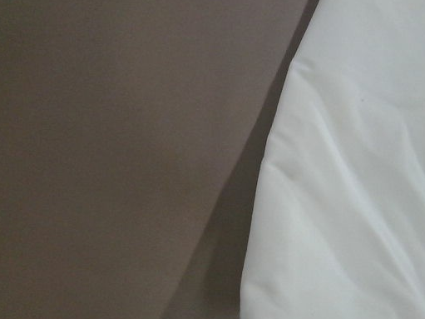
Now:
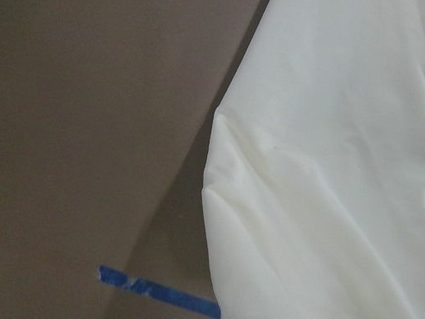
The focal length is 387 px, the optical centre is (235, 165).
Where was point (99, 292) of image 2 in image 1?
out of view
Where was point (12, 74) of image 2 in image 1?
out of view
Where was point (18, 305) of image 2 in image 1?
out of view
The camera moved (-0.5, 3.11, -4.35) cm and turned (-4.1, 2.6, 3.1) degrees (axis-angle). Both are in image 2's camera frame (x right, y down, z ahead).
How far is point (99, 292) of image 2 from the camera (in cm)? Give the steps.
In image 1: out of view, so can't triangulate
Depth ≈ 24.2 cm
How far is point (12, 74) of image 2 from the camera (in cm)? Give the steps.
In image 1: out of view, so can't triangulate
Depth ≈ 23.5 cm
